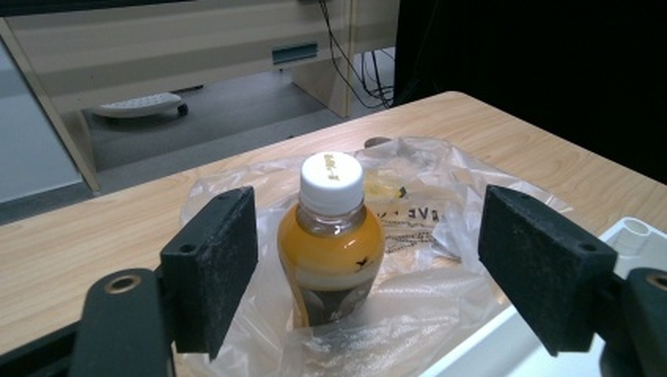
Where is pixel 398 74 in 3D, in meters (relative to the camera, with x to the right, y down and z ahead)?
(0.297, -0.524, 1.564)

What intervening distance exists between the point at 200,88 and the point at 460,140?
1902 millimetres

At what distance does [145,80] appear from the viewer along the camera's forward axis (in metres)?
1.218

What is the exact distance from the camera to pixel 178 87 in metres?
1.291

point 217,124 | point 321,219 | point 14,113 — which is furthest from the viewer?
point 217,124

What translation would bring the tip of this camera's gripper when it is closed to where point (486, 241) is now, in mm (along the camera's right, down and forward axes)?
(35, 8, -15)

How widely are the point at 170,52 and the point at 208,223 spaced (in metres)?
1.354

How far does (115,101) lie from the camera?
1.201 m

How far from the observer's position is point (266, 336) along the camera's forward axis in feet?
0.652

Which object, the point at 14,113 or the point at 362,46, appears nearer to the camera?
the point at 14,113

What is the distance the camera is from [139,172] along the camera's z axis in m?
1.414

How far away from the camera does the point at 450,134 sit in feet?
1.699

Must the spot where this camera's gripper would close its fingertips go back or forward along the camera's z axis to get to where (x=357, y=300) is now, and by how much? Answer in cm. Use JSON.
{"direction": "forward", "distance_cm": 6.6}

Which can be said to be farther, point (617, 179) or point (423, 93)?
point (423, 93)

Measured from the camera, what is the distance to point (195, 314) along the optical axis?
68 mm

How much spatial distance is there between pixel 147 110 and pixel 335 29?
97.5cm

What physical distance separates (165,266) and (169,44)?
1.359m

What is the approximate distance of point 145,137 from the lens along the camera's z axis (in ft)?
5.309

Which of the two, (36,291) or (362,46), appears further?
(362,46)

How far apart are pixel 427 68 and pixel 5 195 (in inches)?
64.11

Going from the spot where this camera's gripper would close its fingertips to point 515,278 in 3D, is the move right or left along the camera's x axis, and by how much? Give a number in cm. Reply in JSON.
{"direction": "right", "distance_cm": 3.6}

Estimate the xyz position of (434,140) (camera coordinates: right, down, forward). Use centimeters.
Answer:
(9.8, -4.7, 33.1)

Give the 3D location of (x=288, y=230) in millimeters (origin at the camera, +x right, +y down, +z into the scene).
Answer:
(-23, 21, 175)

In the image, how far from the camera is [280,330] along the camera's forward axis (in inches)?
8.06

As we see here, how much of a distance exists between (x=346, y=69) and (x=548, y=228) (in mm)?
1697

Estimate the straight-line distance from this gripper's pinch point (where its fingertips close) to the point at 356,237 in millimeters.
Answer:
57

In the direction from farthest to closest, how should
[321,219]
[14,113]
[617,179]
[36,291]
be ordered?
[14,113] > [617,179] > [36,291] > [321,219]
